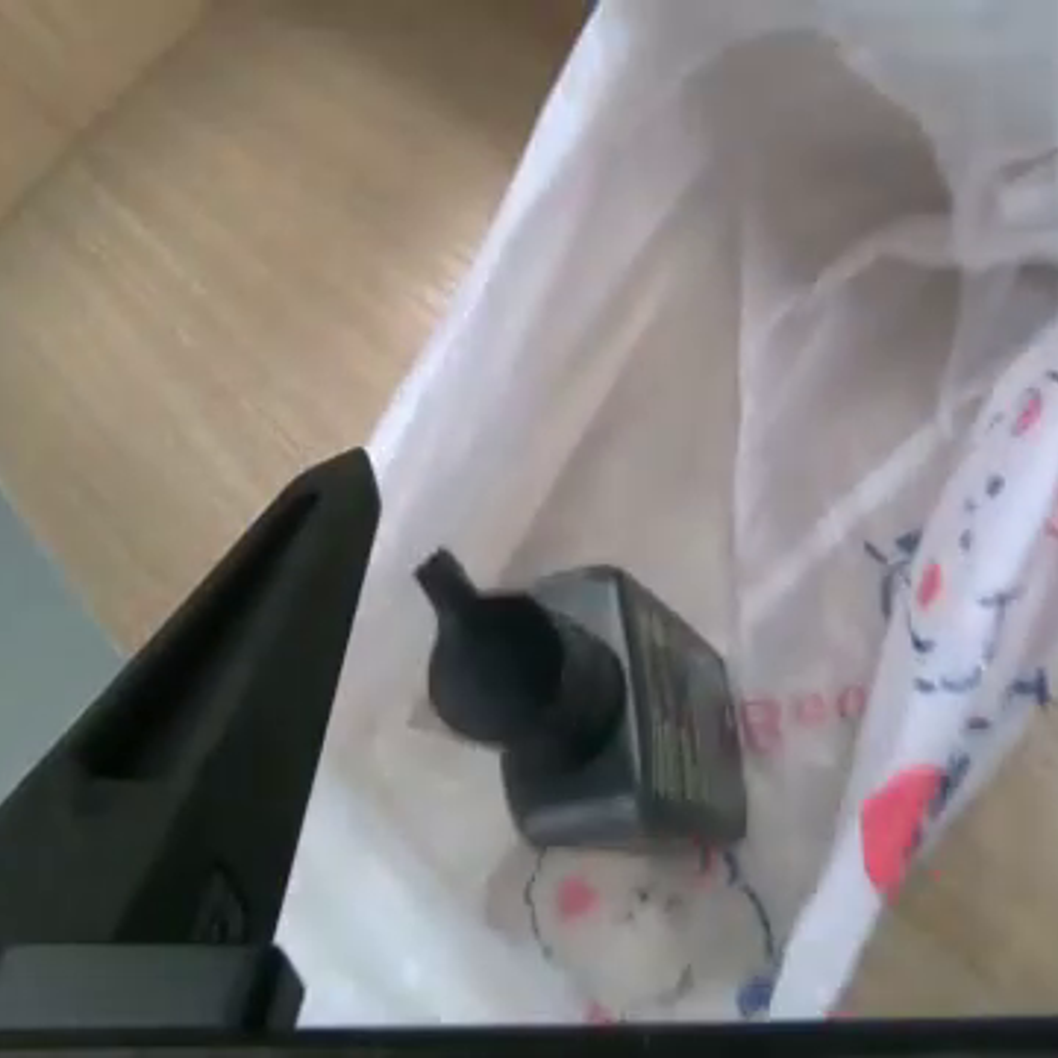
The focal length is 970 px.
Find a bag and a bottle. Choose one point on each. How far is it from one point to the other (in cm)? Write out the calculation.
Bag: at (797, 377), depth ~ 32.9 cm
Bottle: at (574, 677), depth ~ 19.1 cm
Offset across the image ~ 10.2 cm
Depth offset = 32.9 - 19.1 = 13.8 cm
Straight-line distance = sqrt(offset across the image**2 + depth offset**2) = sqrt(10.2**2 + 13.8**2) = 17.2 cm
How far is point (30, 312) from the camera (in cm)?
47.7
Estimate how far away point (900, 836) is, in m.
0.189
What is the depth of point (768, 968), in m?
0.266
